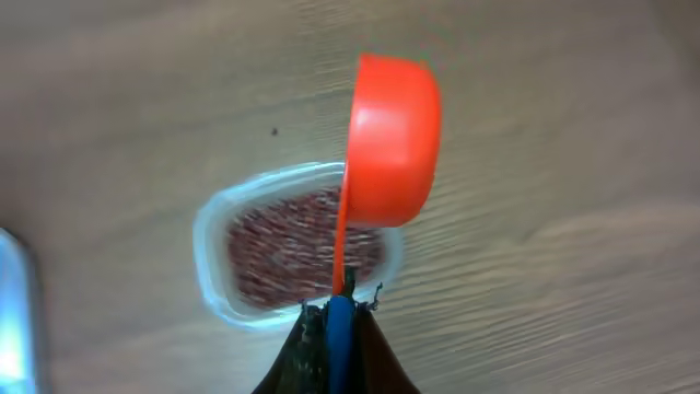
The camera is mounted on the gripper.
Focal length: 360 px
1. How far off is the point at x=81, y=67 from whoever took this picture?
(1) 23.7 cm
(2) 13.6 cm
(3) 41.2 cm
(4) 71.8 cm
3
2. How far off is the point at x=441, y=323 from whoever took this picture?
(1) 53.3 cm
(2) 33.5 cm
2
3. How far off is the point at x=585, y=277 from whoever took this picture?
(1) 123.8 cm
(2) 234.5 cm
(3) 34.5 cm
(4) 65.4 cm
3
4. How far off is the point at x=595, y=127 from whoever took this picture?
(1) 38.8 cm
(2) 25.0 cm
1
